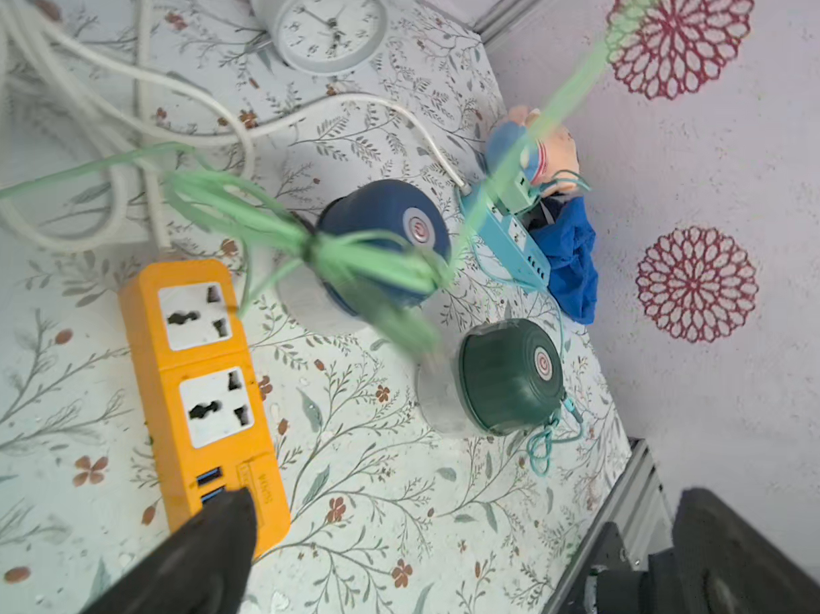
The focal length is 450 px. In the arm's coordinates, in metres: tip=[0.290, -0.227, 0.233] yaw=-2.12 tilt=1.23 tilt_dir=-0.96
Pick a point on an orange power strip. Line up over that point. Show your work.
Orange power strip: at (201, 397)
Spot straight below the gripper: (126, 546)
Gap right in the picture ≈ 0.003 m
Gap up in the picture ≈ 0.064 m
Picture right, in the arm's axes = (cos(yaw), sin(yaw)) = (cos(-2.12), sin(-2.12)) = (-0.522, -0.853)
Picture up, in the arm's axes = (-sin(yaw), cos(yaw)) = (0.853, -0.522)
Move = gap right * picture right + gap up * picture up = 0.003 * (-0.522, -0.853) + 0.064 * (0.853, -0.522) = (0.053, -0.036) m
New position = tip + move = (0.290, -0.227) + (0.053, -0.036) = (0.343, -0.263) m
Length of the move = sqrt(0.053^2 + (-0.036)^2) = 0.064 m
Lined up to begin with (within 0.02 m)? 0.064 >= 0.02, so no
